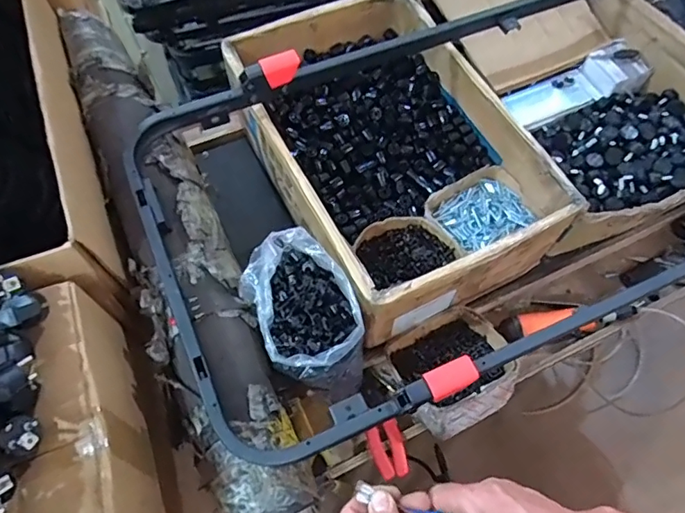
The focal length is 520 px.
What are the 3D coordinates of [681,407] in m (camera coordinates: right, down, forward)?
(0.956, 0.425, 1.456)

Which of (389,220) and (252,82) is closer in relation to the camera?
(252,82)

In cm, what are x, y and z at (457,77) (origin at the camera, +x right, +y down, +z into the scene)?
(19.3, -30.1, 86.7)

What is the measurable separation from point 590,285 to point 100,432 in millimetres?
775

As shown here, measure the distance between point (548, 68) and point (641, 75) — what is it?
16.1cm

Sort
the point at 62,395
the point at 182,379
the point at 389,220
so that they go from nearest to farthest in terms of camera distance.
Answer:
the point at 62,395 → the point at 182,379 → the point at 389,220

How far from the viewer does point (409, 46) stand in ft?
3.02

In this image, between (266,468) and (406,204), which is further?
(406,204)

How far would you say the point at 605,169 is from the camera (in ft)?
2.69

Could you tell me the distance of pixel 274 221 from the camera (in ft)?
3.13

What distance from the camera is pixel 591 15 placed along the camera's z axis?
38.45 inches

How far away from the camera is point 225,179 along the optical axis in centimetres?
97.5

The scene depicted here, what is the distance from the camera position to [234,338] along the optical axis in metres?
0.62

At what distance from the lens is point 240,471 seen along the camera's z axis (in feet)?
1.75

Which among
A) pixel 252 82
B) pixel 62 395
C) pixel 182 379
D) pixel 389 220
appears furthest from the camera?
pixel 389 220

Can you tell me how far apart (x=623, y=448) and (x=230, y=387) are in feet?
4.78

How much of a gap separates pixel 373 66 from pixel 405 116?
0.12m

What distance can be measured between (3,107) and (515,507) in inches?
27.09

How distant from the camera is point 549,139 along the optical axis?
0.87m

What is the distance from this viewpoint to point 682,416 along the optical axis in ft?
4.77

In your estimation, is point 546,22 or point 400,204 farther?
point 546,22

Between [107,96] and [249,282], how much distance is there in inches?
14.77

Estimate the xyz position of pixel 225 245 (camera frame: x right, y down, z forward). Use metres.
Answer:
(-0.157, -0.014, 0.693)
